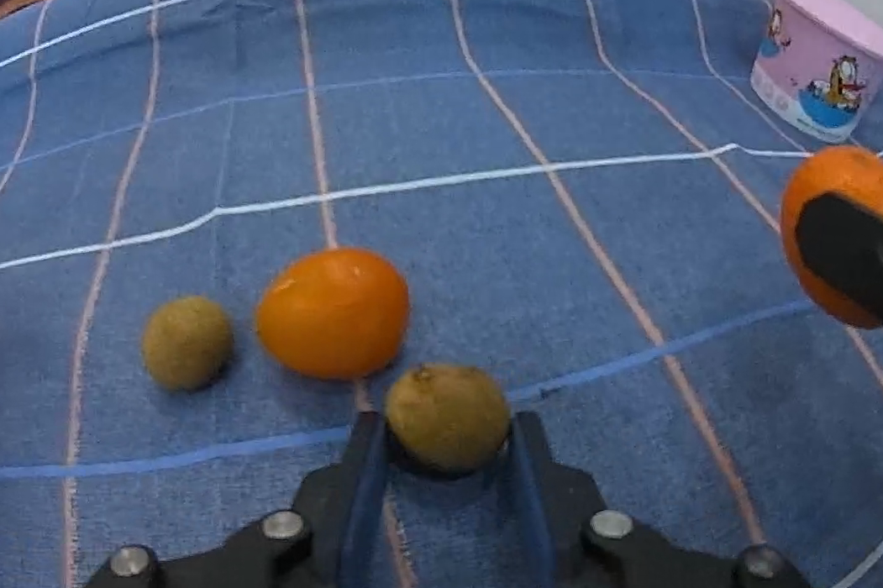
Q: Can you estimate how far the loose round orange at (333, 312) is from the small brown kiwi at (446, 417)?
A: about 3.7 cm
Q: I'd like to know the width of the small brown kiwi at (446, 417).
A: about 2.8 cm
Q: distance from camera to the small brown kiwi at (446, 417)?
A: about 11.0 cm
